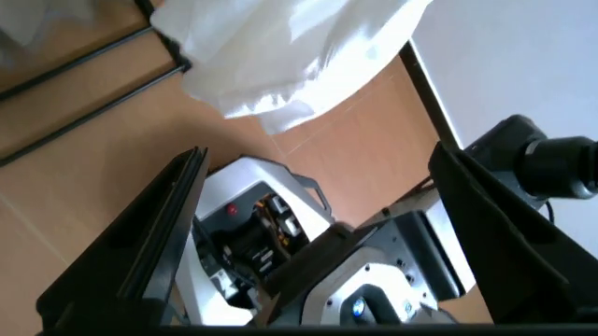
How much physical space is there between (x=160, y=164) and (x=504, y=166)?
1033mm

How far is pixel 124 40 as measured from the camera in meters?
1.049

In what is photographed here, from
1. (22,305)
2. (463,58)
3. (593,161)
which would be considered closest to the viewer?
(593,161)

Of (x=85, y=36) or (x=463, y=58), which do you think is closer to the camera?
(x=85, y=36)

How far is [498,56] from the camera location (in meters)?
1.206

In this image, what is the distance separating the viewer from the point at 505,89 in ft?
4.121

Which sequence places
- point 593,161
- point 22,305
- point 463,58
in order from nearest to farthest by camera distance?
point 593,161 → point 22,305 → point 463,58

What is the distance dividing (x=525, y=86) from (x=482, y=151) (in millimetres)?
1028

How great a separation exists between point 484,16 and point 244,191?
1.123 metres

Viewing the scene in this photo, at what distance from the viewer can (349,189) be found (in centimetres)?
139.8

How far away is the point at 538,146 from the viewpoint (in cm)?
41.6

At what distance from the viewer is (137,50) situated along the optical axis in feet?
3.528

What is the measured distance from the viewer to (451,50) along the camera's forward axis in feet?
4.458

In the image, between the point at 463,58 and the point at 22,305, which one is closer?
the point at 22,305

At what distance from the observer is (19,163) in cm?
94.3

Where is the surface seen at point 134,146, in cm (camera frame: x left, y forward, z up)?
(56.9, 107.1, 7.4)

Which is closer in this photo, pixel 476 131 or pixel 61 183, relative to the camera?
pixel 61 183

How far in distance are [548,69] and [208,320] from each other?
1.432 m

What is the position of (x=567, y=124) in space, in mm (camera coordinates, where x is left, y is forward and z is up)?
(-1028, 1145, 161)

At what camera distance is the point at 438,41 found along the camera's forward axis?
138.2 cm

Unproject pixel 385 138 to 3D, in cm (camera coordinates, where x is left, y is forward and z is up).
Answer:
(-43.2, 148.3, 13.9)

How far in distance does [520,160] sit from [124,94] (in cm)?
113.1

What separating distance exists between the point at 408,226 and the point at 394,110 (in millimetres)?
1230
